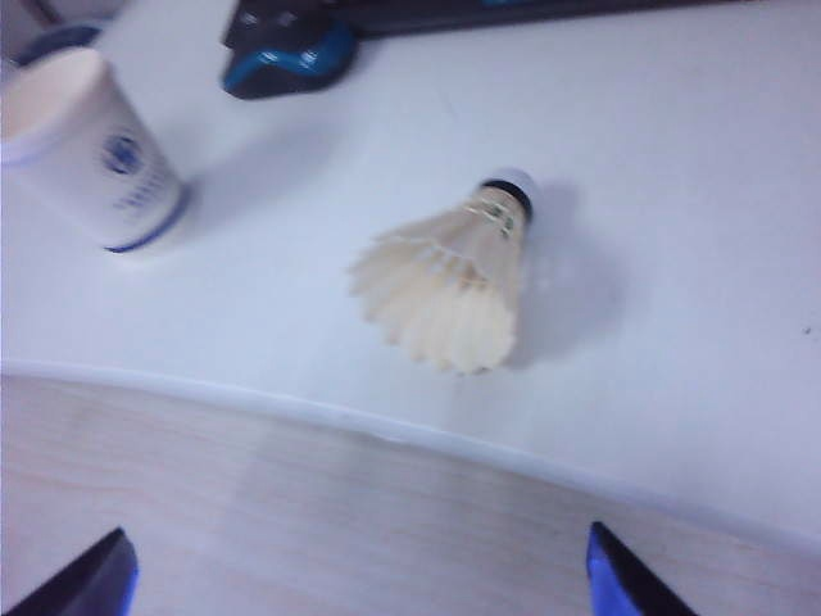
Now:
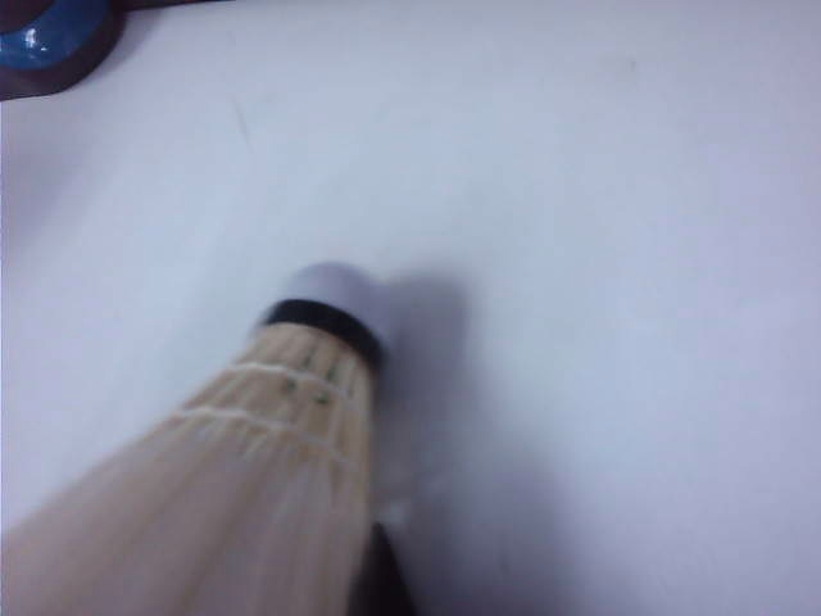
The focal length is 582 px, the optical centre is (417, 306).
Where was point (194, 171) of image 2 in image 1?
[415, 138]
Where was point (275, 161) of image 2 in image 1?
[467, 130]
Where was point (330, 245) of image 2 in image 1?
[507, 174]
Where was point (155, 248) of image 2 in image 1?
[397, 180]
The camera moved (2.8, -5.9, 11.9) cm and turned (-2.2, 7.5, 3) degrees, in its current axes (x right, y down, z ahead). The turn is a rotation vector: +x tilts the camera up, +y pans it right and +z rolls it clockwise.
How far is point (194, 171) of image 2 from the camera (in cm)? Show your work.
Match in image 1: (415, 138)
Lens distortion: small
Without the rotation = (415, 138) rotated by (2.2, -7.5, -3) degrees = (328, 114)
Shift in x = 328 - 194 = 134 px
Pixels from centre = 328 - 417 = -89 px
Depth = (focal length * move right - pixels from centre * move ahead) / shift = (582 * 2.8 - (-89) * 11.9) / 134 = (1629.6 - (-1059.1)) / 134 = 2688.7 / 134 = 20.1 cm
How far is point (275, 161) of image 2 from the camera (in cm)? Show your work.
Match in image 1: (467, 130)
Lens distortion: small
Without the rotation = (467, 130) rotated by (2.2, -7.5, -3) degrees = (381, 105)
Shift in x = 381 - 275 = 106 px
Pixels from centre = 381 - 417 = -36 px
Depth = (focal length * move right - pixels from centre * move ahead) / shift = (582 * 2.8 - (-36) * 11.9) / 106 = (1629.6 - (-428.4)) / 106 = 2058 / 106 = 19.4 cm
